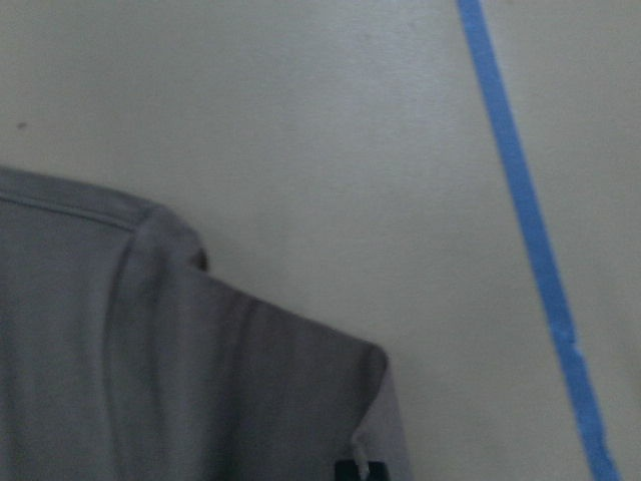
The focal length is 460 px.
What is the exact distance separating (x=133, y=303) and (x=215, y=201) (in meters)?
0.056

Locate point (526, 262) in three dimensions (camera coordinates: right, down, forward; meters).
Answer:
(0.084, 0.009, 0.190)

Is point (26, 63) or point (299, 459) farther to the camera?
point (26, 63)

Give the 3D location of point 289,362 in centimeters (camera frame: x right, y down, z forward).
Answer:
(-1.3, 5.1, 19.2)

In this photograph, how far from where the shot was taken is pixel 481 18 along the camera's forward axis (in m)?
0.205

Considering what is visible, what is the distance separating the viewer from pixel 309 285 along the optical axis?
0.196 metres

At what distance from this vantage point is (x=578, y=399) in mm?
181

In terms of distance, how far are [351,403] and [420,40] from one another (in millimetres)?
159

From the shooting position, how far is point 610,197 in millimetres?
190

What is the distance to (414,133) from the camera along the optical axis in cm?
20.1

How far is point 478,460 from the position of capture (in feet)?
0.595

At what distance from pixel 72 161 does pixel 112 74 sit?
0.045 metres

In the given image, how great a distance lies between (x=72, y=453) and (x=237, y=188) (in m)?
0.131

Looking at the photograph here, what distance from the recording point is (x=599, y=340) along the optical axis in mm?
183

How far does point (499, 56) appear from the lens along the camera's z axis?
0.202 metres

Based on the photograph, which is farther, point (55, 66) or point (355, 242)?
point (55, 66)

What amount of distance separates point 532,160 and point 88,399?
214mm

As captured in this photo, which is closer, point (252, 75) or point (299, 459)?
point (299, 459)

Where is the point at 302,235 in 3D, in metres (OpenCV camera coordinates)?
(-0.008, -0.001, 0.199)

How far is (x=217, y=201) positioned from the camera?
20.5 cm

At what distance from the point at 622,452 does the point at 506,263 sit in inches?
3.30
